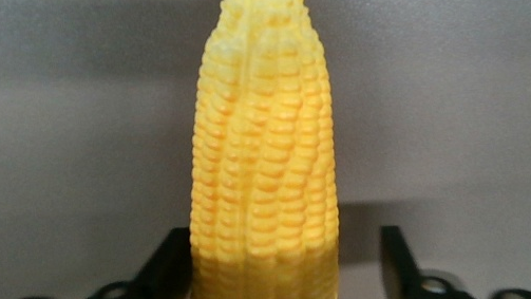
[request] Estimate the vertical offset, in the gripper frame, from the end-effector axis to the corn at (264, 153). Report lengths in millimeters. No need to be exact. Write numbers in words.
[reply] Forty-seven millimetres up.
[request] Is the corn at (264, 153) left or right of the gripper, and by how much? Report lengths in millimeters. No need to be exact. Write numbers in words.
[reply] Four millimetres to the left.
